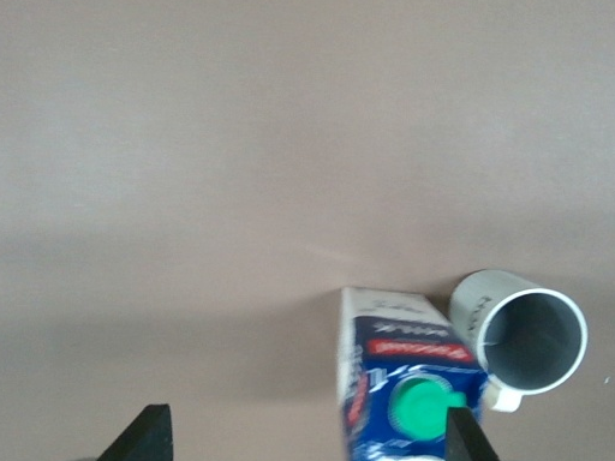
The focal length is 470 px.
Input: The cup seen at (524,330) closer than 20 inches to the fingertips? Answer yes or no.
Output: yes
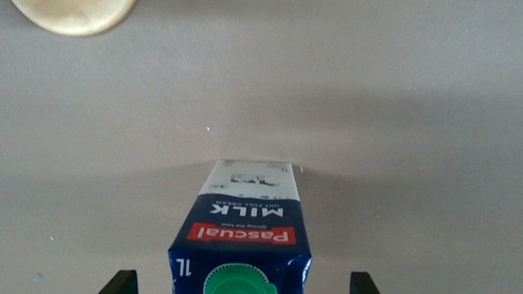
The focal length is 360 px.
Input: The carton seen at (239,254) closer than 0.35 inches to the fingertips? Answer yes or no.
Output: no
